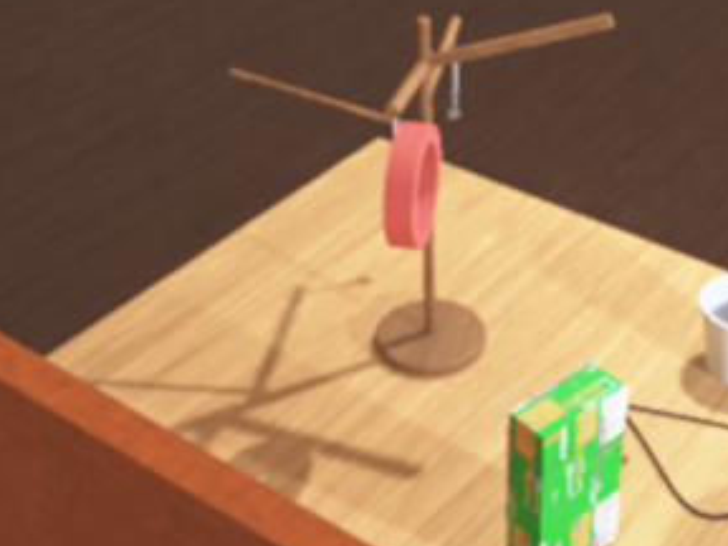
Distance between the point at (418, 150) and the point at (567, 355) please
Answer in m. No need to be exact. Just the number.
0.3
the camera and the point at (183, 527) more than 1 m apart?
no
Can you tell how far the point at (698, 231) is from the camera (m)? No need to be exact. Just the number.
2.6
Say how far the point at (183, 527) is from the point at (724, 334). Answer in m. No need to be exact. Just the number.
0.8
